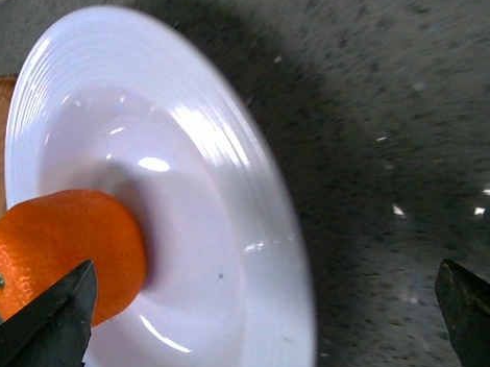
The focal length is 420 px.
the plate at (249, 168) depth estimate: 0.130 m
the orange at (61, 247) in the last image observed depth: 0.177 m
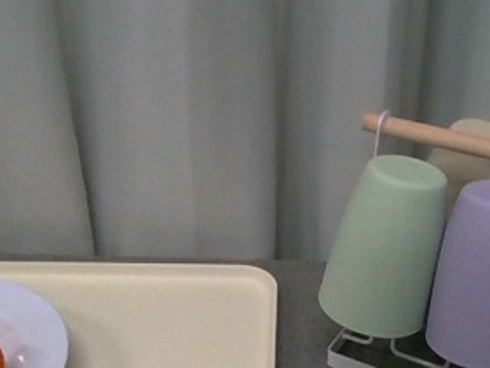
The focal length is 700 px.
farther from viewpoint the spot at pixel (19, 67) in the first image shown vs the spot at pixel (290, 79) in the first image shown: the spot at pixel (19, 67) in the first image shown
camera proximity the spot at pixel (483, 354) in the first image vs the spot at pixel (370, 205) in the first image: the spot at pixel (483, 354) in the first image
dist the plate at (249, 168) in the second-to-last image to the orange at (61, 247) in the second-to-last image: 0.099 m
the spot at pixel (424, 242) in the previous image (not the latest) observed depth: 0.132 m
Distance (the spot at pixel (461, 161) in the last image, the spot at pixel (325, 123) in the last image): 0.165 m
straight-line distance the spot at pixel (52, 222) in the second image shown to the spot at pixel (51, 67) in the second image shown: 0.151 m
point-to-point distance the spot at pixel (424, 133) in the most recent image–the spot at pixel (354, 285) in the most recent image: 0.121 m
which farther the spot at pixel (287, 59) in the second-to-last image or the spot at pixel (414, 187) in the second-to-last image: the spot at pixel (287, 59) in the second-to-last image
